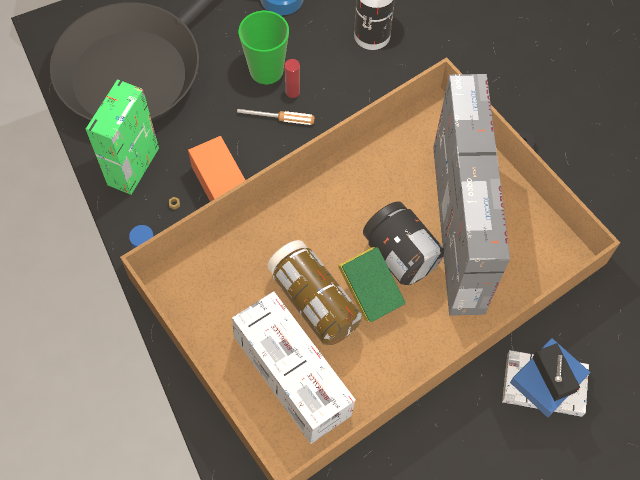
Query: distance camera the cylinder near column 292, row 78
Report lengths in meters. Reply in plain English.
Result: From the viewpoint of this photo, the cylinder near column 292, row 78 is 1.55 m away.
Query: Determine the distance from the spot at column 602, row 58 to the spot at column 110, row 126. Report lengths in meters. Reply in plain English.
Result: Straight-line distance, the spot at column 602, row 58 to the spot at column 110, row 126: 0.83 m.
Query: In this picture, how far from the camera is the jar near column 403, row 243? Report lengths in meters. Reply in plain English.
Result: The depth of the jar near column 403, row 243 is 1.40 m.
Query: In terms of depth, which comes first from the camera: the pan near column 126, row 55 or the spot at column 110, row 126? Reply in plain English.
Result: Between the spot at column 110, row 126 and the pan near column 126, row 55, the nearer to the camera turns out to be the spot at column 110, row 126.
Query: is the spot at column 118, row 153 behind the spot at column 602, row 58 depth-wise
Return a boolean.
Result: false
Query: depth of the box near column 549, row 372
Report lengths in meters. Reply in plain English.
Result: Seen from the camera, the box near column 549, row 372 lies at a depth of 1.33 m.
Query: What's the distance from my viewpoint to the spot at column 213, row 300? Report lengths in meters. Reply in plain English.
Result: The spot at column 213, row 300 appears at a camera distance of 1.45 m.
